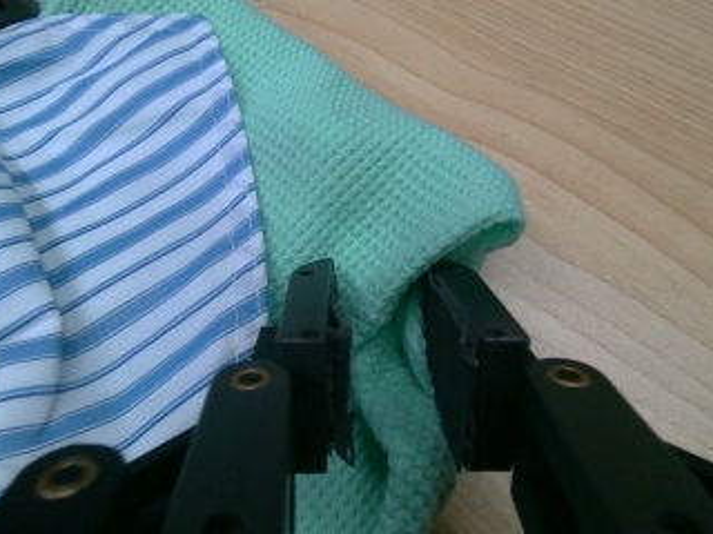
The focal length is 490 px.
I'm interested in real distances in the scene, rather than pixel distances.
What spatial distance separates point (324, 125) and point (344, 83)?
18mm

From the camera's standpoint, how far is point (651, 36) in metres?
0.152

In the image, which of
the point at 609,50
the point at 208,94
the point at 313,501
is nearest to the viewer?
the point at 313,501

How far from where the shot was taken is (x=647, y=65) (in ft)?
0.484

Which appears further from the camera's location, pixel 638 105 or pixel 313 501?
pixel 638 105

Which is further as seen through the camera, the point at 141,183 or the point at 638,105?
the point at 638,105

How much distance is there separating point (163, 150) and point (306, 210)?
4.4 centimetres

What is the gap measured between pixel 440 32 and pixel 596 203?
0.073 meters

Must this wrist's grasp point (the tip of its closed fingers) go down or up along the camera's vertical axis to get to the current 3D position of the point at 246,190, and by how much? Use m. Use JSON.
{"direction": "up", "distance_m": 0.025}

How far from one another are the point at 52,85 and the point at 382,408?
0.397 feet

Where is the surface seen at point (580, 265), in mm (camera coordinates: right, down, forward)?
(55, 0, 121)

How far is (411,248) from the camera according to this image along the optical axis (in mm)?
96

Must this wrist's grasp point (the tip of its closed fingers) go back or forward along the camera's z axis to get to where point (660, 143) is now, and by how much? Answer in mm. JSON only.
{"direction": "forward", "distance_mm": 23}

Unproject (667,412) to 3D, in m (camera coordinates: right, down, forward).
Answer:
(0.068, 0.032, 0.107)

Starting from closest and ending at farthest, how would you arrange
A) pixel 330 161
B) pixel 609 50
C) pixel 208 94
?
1. pixel 330 161
2. pixel 208 94
3. pixel 609 50

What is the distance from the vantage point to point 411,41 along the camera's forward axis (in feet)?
0.502

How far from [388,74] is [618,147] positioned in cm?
6.8

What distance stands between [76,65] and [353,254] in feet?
0.317

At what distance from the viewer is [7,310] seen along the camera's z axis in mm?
91

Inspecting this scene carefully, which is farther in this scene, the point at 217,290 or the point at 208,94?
the point at 208,94

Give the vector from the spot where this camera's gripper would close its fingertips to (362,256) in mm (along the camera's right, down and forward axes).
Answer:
(-3, -9, -13)

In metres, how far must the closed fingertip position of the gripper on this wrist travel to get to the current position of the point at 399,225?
0.021

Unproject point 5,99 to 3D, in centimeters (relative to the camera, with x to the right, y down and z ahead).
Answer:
(-9.3, -4.5, 12.4)

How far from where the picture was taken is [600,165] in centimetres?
13.3

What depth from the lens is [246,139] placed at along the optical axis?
0.123 meters

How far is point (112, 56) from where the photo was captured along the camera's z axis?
0.129 metres

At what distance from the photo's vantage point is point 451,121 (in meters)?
0.140
